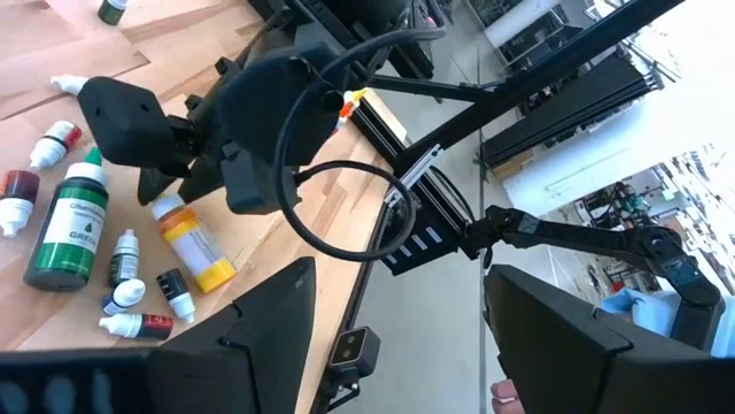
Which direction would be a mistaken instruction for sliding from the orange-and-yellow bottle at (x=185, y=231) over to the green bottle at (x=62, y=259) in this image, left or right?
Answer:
right
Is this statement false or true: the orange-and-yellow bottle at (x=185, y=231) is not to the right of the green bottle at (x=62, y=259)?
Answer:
false
